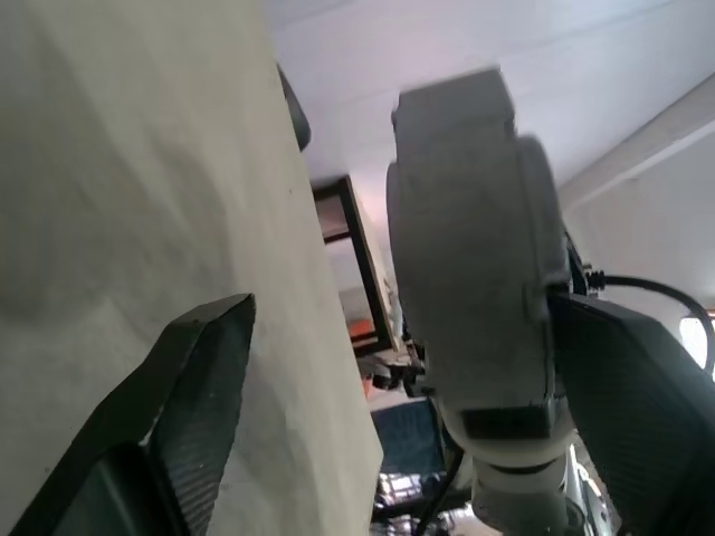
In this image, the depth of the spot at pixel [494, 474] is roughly 0.20 metres.
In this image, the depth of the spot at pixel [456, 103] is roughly 0.11 metres.
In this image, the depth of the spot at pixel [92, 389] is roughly 0.11 metres.
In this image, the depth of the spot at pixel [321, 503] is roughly 0.30 metres.
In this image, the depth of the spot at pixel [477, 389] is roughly 0.10 metres.
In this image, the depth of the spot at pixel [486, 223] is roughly 0.10 metres.
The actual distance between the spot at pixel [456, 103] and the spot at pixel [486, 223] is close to 0.04 metres.
